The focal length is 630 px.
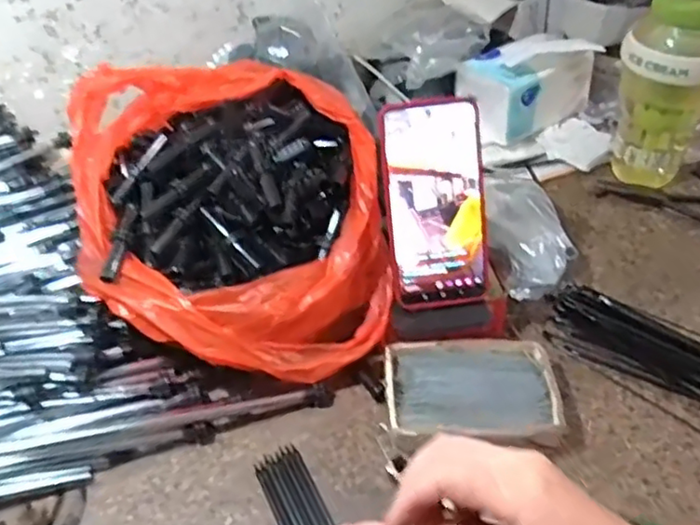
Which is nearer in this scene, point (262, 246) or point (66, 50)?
point (262, 246)

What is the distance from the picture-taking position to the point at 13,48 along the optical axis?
25.80 inches

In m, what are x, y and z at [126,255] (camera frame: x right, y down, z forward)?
(-0.184, -0.006, 0.514)

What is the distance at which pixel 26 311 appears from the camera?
506 millimetres

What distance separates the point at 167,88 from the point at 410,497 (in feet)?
1.367

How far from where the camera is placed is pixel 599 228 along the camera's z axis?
2.259 ft

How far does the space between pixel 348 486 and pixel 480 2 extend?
26.64 inches

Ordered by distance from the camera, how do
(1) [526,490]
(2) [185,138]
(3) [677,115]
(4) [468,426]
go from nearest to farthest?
(1) [526,490]
(4) [468,426]
(2) [185,138]
(3) [677,115]

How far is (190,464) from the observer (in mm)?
493

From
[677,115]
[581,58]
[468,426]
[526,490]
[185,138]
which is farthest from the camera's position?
[581,58]

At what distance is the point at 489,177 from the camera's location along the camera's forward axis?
768mm

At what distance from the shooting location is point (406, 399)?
497mm

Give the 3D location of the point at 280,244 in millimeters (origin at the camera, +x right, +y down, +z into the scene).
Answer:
(-58, -15, 525)

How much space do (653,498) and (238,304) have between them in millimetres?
336

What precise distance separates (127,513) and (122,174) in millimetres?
279

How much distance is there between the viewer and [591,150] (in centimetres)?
76.5

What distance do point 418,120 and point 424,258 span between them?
110 millimetres

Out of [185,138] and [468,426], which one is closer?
[468,426]

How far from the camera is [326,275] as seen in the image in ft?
1.615

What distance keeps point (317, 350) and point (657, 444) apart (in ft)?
0.902

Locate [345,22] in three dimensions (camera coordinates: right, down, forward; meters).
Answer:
(-0.006, -0.319, 0.835)

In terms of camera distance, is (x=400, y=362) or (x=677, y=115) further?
(x=677, y=115)

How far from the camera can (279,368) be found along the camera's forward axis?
50.3cm
